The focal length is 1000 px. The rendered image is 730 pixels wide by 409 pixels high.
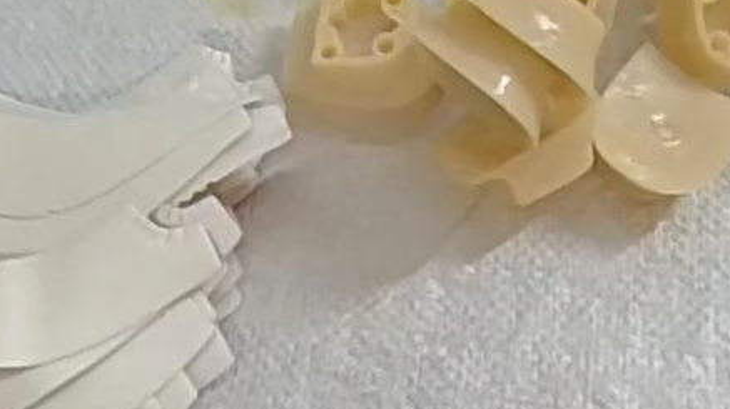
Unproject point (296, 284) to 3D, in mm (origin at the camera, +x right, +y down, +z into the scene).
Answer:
(-19, 23, 287)

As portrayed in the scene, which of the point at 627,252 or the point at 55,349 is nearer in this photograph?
the point at 55,349

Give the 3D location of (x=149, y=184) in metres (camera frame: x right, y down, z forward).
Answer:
(-0.059, -0.006, 0.275)

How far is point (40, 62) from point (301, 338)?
12.4cm

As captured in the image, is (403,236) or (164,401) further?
(403,236)

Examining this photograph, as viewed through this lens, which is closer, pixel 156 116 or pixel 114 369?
pixel 114 369

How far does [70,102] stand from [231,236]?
3.06 inches

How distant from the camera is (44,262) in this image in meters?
0.273

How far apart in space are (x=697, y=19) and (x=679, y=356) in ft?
0.323

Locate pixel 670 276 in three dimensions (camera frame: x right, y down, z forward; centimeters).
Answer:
(8.8, 2.1, 28.9)

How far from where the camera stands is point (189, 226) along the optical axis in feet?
0.896

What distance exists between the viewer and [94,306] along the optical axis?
0.269m

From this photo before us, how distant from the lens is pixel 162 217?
0.274 meters

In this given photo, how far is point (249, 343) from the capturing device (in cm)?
28.0

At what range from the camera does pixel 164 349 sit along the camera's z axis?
26.8cm

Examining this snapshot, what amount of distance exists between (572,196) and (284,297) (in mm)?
90

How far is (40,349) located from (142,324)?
2.6 centimetres

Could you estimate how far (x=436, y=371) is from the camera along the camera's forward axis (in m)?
0.277

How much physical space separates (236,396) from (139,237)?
5.0cm

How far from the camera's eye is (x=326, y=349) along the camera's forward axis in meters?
0.280

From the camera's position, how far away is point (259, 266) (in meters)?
0.289
